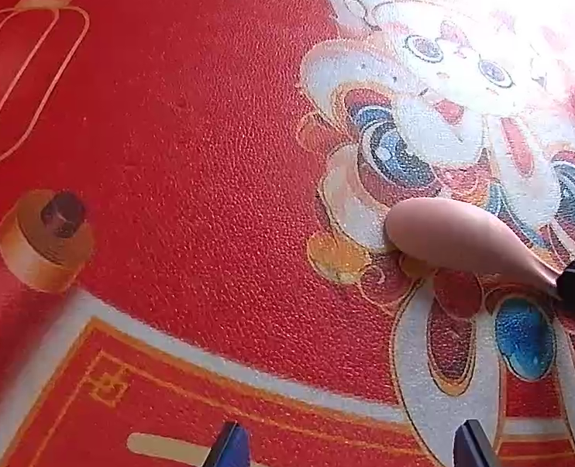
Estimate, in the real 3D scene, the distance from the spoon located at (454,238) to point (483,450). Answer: 11.0 cm
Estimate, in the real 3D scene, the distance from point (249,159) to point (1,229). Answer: 11.0 cm
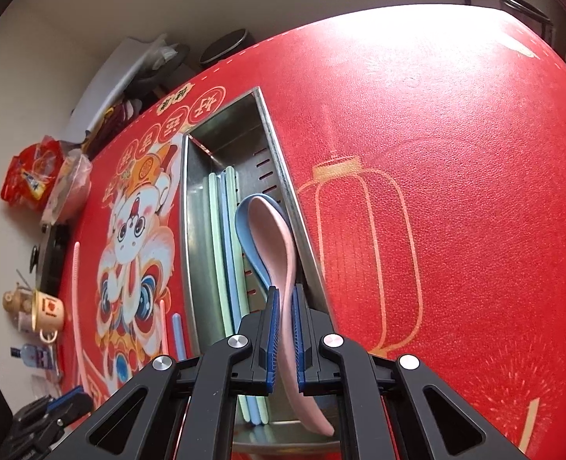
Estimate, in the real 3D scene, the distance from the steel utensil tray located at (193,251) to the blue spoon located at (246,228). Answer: 4.9 cm
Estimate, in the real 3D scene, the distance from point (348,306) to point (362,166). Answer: 10.3 cm
